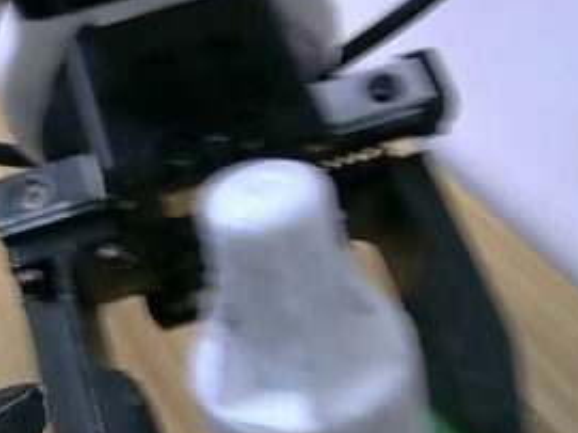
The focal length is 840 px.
Q1. Please tell me the depth of the surface at <92, 235> as seen from the camera. (Unit: millimeters) Format: JSON
A1. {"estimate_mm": 134}

Q2. Estimate the distance that separates the surface at <150, 3> and the surface at <94, 129>. (Unit: millimeters) Format: JSON
A2. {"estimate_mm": 22}

Q3. how far is the surface at <472, 297> from the surface at <225, 414> in real life
(Unit: millimeters) Format: JSON
A3. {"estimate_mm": 55}

Q4. I'm trying to tell which is farther from the camera, the surface at <94, 129> or the surface at <331, 331>. Format: JSON
A4. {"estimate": "surface at <94, 129>"}

Q5. Estimate depth: the surface at <472, 297>. (Unit: millimeters) Format: JSON
A5. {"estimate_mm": 133}

Q6. Which is closer: the surface at <225, 414>, the surface at <150, 3>? Format: JSON
A6. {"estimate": "surface at <225, 414>"}

Q7. How far apart are the surface at <487, 408> and the surface at <331, 331> in real space, point to point in millimeters? Format: JSON
A7. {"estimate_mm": 45}

Q8. What depth does the camera see the surface at <487, 408> at in millimeters? Format: JSON
A8. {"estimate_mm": 124}

